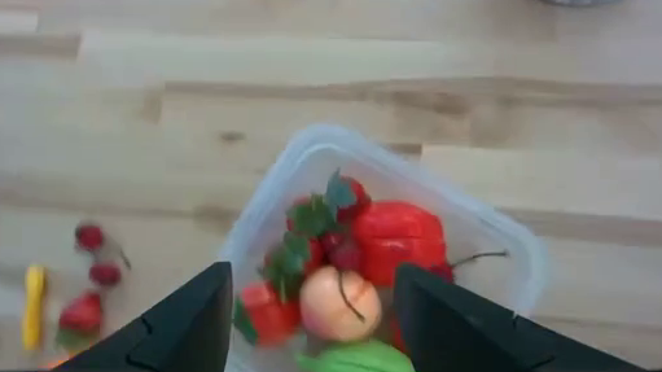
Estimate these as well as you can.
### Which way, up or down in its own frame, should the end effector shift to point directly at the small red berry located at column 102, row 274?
down

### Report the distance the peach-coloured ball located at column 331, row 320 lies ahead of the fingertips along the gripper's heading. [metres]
0.133 metres

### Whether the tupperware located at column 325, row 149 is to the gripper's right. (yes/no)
yes

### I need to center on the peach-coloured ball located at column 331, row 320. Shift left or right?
right

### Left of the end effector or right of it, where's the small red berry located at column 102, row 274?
left

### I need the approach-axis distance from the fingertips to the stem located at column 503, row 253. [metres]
0.177 metres

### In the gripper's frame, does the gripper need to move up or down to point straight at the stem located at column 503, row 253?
down

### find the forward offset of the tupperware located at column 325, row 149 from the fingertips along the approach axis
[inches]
9.4 inches

